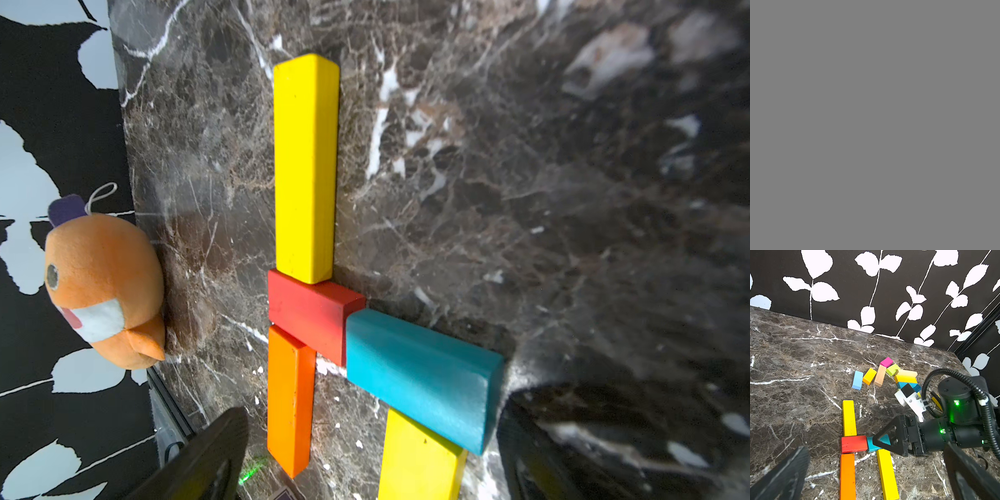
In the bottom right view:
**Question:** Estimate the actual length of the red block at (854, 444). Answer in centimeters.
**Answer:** 6 centimeters

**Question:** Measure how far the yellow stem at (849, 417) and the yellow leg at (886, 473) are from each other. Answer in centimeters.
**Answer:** 14 centimeters

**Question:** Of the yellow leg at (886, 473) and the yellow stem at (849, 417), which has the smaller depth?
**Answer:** The yellow leg

